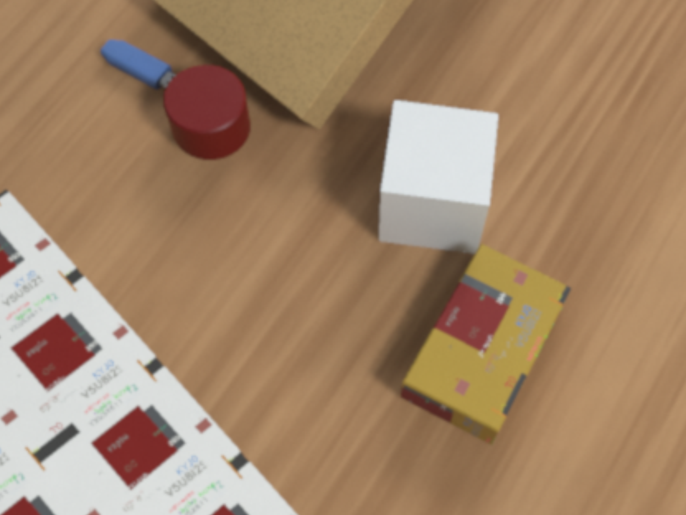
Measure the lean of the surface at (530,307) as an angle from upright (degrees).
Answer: 90
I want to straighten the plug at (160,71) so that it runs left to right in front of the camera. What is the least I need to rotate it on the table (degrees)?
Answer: 31
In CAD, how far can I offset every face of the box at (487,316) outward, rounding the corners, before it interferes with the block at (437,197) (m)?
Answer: 0.005
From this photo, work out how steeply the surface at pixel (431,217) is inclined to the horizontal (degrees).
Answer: 90
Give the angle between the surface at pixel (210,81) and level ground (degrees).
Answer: 0
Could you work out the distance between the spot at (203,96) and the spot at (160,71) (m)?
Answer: 0.038
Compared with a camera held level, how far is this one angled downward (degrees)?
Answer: 64
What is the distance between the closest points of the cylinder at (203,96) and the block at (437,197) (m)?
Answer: 0.066
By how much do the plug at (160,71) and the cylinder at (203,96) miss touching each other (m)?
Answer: 0.008
